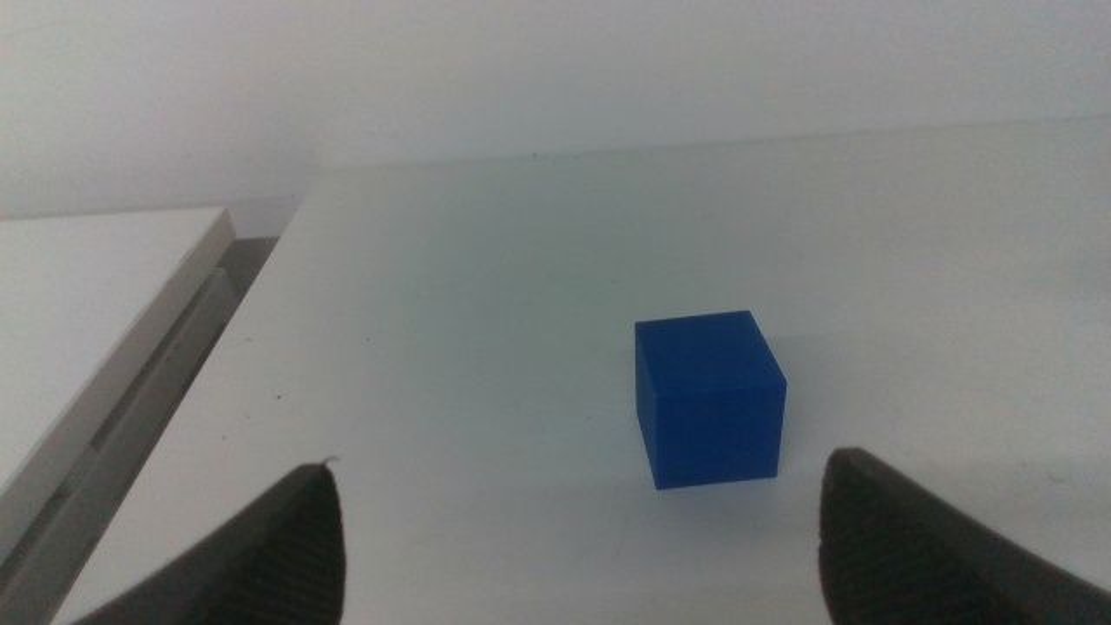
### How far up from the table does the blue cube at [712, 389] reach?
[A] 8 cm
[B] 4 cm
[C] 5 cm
C

